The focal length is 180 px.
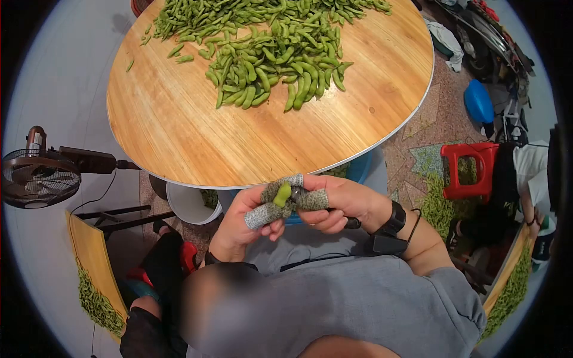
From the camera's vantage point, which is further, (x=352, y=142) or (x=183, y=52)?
(x=183, y=52)

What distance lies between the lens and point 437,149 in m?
0.99

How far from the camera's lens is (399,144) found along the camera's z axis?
102.5 cm

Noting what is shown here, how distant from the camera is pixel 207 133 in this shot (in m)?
0.33

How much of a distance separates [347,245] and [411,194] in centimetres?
102.4

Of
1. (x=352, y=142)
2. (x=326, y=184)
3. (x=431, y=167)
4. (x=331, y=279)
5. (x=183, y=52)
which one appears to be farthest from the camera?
(x=431, y=167)

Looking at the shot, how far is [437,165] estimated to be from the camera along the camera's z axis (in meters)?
0.98

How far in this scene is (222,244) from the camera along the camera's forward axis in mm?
259

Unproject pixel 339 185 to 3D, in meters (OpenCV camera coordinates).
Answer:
(0.071, 0.018, 0.225)

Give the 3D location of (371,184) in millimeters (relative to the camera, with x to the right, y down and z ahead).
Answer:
(246, 36, 474)

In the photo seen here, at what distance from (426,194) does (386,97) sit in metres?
1.09

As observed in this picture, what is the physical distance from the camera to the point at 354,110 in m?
0.30

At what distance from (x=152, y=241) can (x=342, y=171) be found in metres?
1.61

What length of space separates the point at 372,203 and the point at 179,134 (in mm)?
372

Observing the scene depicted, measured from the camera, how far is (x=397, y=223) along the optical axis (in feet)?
0.77

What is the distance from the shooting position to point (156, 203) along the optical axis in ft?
3.82

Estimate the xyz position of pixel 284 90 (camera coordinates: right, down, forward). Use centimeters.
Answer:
(0.2, -14.9, 31.5)

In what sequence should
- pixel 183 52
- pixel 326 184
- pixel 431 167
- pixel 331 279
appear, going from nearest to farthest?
pixel 331 279 → pixel 326 184 → pixel 183 52 → pixel 431 167

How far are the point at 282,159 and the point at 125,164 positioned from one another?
0.88 m

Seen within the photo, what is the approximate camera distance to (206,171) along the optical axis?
0.32 m

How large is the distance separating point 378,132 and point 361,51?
0.610 ft

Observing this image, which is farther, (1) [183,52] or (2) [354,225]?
(1) [183,52]

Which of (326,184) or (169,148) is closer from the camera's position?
(326,184)
